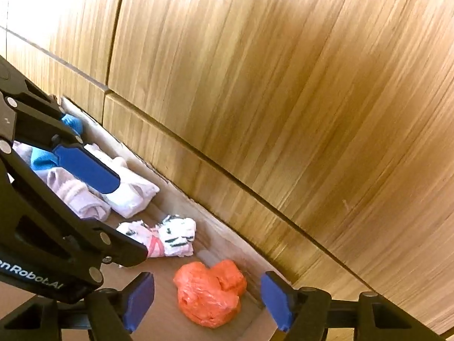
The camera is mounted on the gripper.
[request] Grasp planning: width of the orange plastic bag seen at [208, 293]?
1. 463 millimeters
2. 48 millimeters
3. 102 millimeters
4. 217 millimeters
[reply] 2.
